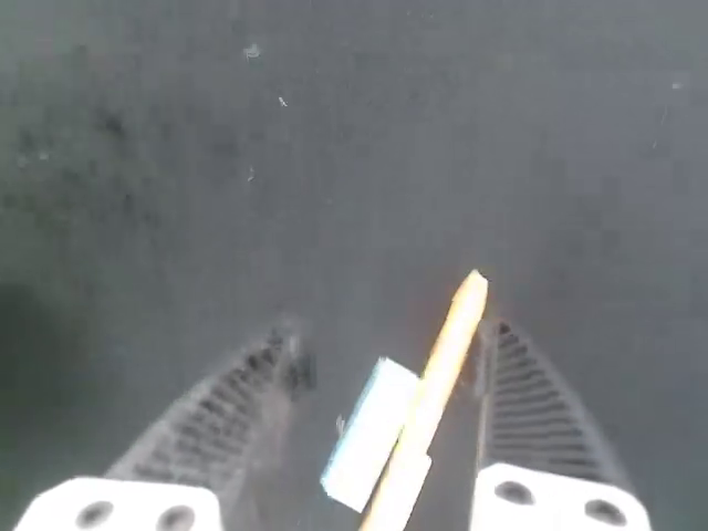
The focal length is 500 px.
[request] 61 cm — is the spot at pixel (x=626, y=347) closer than that to the camera?
[reply] Yep.
[request] Is the spot at pixel (x=197, y=492) or the spot at pixel (x=548, y=399) the nearer one?
[reply] Measured from the camera, the closer of the spot at pixel (x=197, y=492) and the spot at pixel (x=548, y=399) is the spot at pixel (x=197, y=492).
[request] Say the depth of the spot at pixel (x=483, y=212).
[reply] Looking through the camera, the spot at pixel (x=483, y=212) is about 25.3 cm away.
